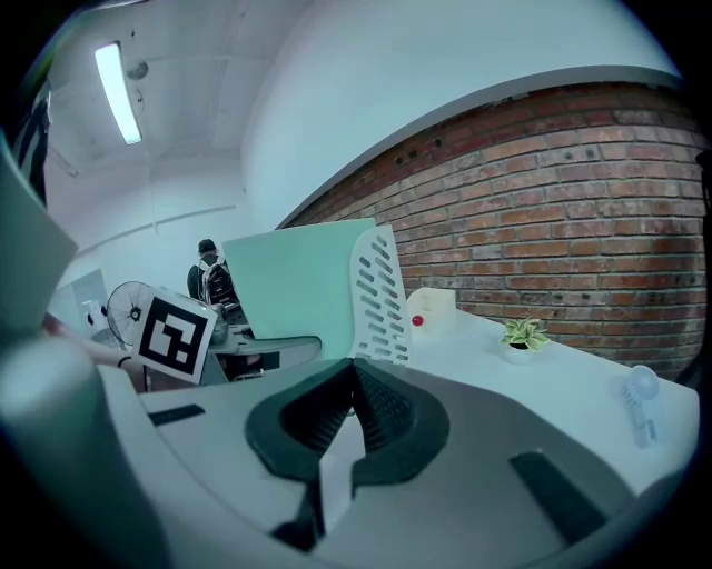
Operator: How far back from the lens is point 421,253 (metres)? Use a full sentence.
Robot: In camera coordinates, point 421,253 has a depth of 0.740 metres.
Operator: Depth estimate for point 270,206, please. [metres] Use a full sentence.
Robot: Seen from the camera, point 270,206 lies at a depth of 1.544 metres.
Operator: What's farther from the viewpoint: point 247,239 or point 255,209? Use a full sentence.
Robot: Between point 247,239 and point 255,209, the one lying at greater depth is point 255,209.
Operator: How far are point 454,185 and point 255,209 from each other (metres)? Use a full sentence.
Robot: The segment joining point 454,185 and point 255,209 has a length of 2.332 metres.
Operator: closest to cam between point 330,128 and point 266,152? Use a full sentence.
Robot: In this photo, of point 330,128 and point 266,152, the one closer to the camera is point 330,128.
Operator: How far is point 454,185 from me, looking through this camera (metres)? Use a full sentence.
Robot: The scene depth at point 454,185 is 0.540 metres.
